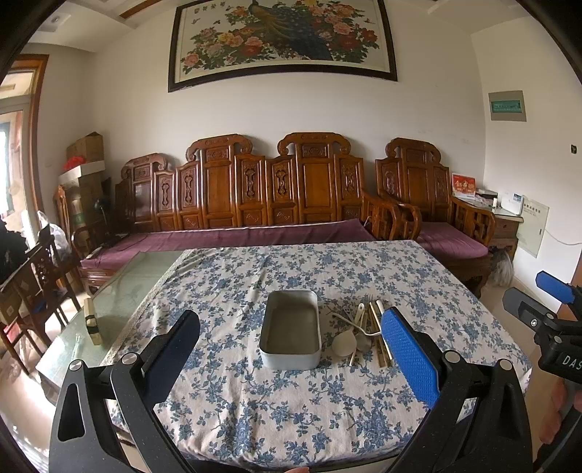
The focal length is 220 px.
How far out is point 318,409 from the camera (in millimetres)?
318

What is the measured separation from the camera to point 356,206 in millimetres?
1553

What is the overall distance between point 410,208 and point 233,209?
46.02 inches

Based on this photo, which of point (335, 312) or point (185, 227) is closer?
point (335, 312)

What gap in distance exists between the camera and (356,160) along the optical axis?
148.8cm

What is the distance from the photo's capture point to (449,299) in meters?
0.553

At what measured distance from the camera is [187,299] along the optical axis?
622mm

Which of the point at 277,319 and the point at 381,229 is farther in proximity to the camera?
the point at 381,229

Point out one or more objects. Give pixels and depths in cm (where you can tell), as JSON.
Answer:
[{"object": "empty grey metal box", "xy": [291, 333], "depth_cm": 50.3}, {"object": "floral tablecloth", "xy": [291, 400], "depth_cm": 33.8}, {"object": "small block", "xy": [91, 321]}, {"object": "carved wooden sofa", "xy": [254, 203], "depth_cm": 155.7}]

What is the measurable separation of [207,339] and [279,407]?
0.246 meters

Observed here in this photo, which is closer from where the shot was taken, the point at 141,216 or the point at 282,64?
the point at 282,64

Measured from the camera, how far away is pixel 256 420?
29.8cm

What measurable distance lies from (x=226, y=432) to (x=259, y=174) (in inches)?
59.39

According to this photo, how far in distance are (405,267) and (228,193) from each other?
4.179ft

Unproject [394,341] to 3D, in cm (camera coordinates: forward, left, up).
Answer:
(9.6, -5.1, -4.6)

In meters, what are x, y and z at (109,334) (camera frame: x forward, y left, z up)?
(0.446, 0.517, -0.249)

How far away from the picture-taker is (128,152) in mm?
1469

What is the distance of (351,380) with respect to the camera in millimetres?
369
